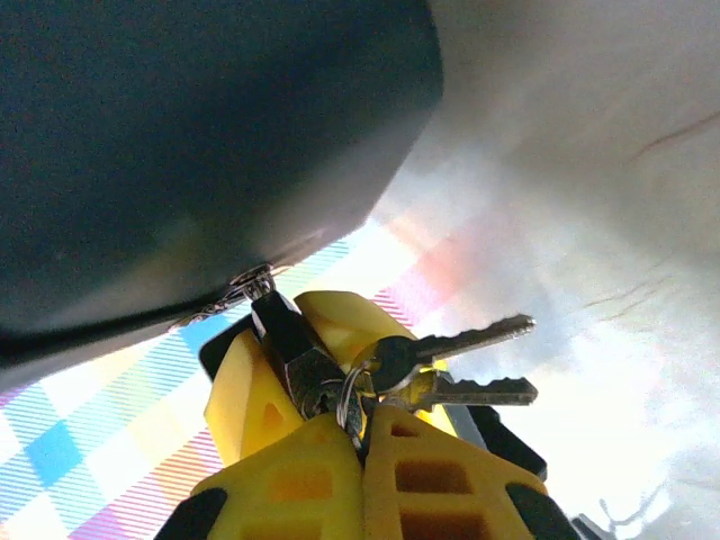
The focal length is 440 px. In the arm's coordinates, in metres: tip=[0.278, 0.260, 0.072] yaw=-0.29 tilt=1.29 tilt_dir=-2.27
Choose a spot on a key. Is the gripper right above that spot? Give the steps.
Key: at (398, 359)
Where the gripper would land: (587, 270)
Gap right in the picture ≈ -0.007 m
Gap up in the picture ≈ -0.008 m
Picture right, in the arm's axes = (cos(yaw), sin(yaw)) = (cos(-0.29), sin(-0.29)) = (0.958, -0.286)
Picture up, in the arm's axes = (-sin(yaw), cos(yaw)) = (0.286, 0.958)
Move = gap right × picture right + gap up × picture up = -0.007 × (0.958, -0.286) + (-0.008) × (0.286, 0.958) = (-0.009, -0.006) m
New position = tip + move = (0.278, 0.260) + (-0.009, -0.006) = (0.269, 0.254) m
Distance to move = √((-0.009)² + (-0.006)²) = 0.011 m
Lined up (within 0.02 m)? 0.011 < 0.02, so yes
